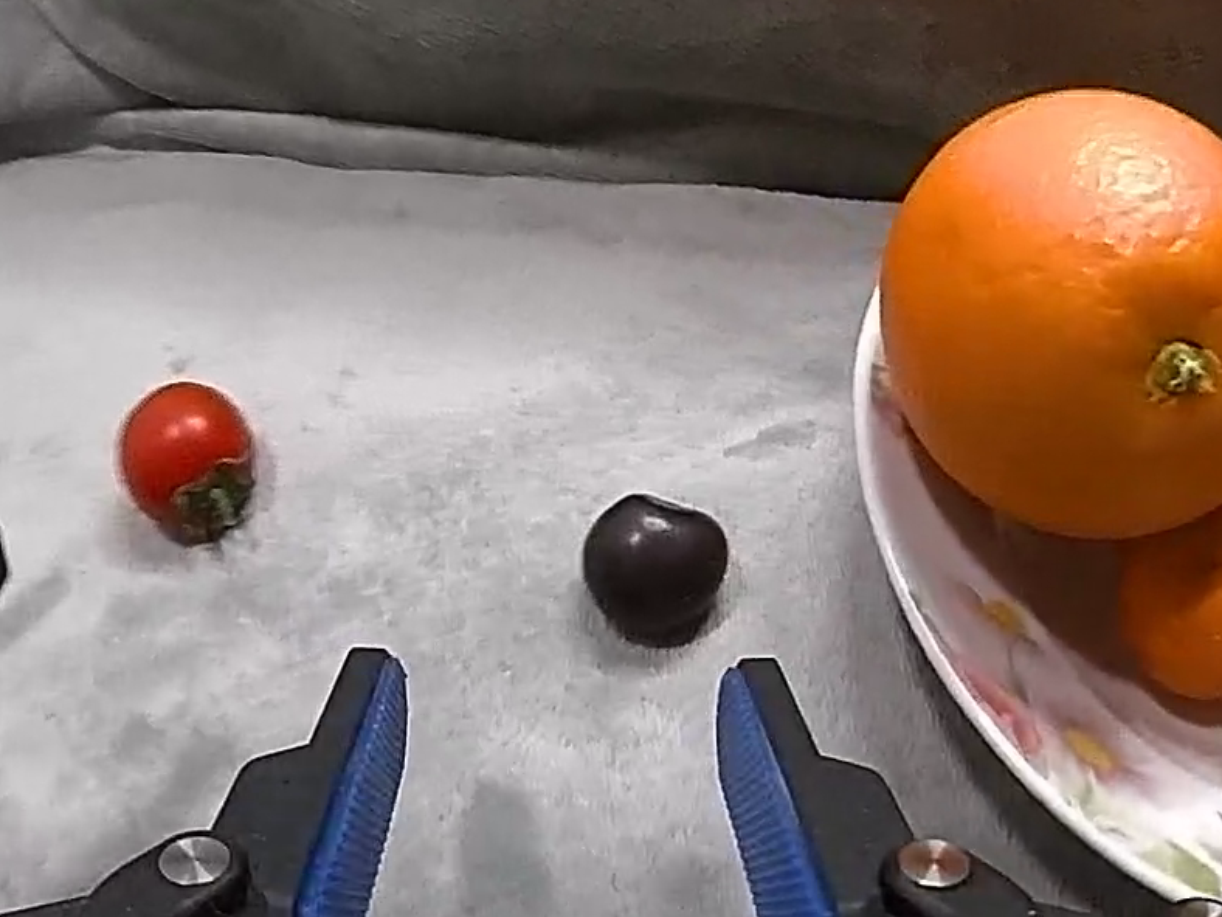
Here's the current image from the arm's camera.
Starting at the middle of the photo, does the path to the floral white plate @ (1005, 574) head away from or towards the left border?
Away from
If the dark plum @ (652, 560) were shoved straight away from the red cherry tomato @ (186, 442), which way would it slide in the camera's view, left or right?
Right
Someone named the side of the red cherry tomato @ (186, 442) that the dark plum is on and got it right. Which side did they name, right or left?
Right
